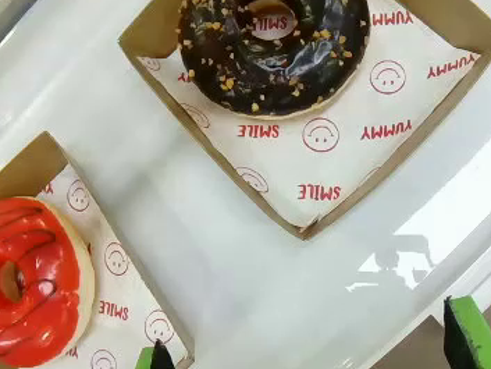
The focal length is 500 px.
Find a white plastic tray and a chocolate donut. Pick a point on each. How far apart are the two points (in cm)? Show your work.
White plastic tray: pixel (288, 318), depth ≈ 23.5 cm
Chocolate donut: pixel (253, 75), depth ≈ 22.5 cm
Gap in the image plane ≈ 11.5 cm
Depth gap = 23.5 − 22.5 = 1.0 cm
Straight-line distance = √(gap in the image plane² + depth gap²) = √(11.5² + 1.0²) = 11.5 cm
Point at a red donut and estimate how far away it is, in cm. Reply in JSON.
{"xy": [25, 332], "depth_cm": 23.6}
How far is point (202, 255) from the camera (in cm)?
24.9
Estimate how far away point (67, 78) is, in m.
0.282
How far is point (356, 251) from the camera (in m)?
0.231
